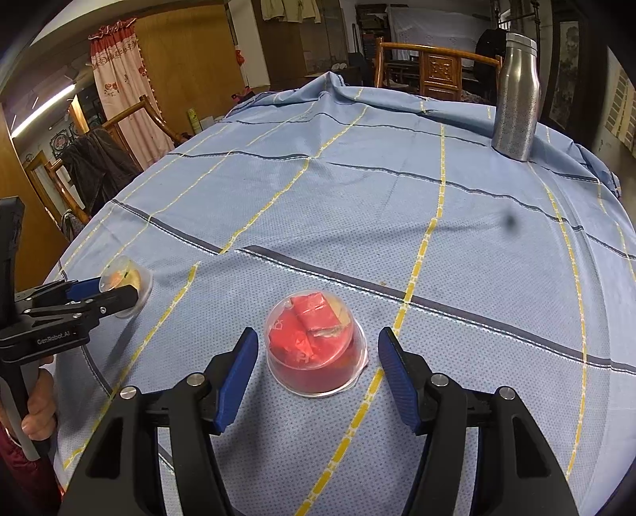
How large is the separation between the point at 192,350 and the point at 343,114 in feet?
1.540

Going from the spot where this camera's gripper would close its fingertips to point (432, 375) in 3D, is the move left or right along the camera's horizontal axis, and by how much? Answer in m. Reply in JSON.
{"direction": "right", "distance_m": 0.040}

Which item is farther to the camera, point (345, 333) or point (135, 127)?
point (135, 127)

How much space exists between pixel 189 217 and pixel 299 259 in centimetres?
15.7

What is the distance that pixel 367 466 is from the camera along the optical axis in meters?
0.089

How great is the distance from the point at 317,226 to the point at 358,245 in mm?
42

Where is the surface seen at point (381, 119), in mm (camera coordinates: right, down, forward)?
(111, -274, 372)

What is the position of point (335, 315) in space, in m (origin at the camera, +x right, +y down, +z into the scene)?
(0.007, 0.021, 0.114)

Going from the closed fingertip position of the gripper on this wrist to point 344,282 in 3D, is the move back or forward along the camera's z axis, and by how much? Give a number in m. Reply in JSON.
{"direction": "forward", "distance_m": 0.033}

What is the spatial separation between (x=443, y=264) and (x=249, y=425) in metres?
0.161

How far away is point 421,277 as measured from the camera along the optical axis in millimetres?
154

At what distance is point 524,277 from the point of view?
0.453 ft

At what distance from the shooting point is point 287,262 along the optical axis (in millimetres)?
179

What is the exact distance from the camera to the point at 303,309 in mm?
117

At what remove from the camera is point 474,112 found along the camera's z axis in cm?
33.1

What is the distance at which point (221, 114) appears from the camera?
1.822 metres

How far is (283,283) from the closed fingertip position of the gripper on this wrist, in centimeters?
5.4

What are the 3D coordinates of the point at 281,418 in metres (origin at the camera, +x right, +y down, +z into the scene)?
(-0.020, 0.078, 0.111)

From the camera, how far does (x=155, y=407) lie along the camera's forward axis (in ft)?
0.198

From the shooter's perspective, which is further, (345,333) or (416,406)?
(345,333)

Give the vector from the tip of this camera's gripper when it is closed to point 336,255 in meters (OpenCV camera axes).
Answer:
(0.011, -0.047, 0.047)

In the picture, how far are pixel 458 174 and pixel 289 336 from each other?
25.4cm

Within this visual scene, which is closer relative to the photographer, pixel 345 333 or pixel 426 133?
pixel 345 333

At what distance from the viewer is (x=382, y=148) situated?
28.5cm

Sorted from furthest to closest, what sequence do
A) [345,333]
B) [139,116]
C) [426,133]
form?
[139,116] > [426,133] > [345,333]

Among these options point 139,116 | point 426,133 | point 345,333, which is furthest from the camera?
point 139,116

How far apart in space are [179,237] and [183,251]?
0.027m
